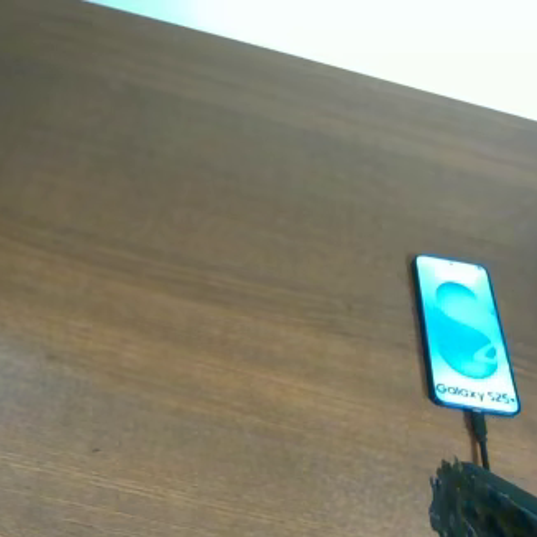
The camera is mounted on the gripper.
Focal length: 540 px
After a 800 mm push forward along its pointing axis, is the end effector still shy of the phone?
Answer:
No
Give the horizontal offset in the image from the fingertips to the phone. No need to be exact.
Answer:
236 mm right, roughly.
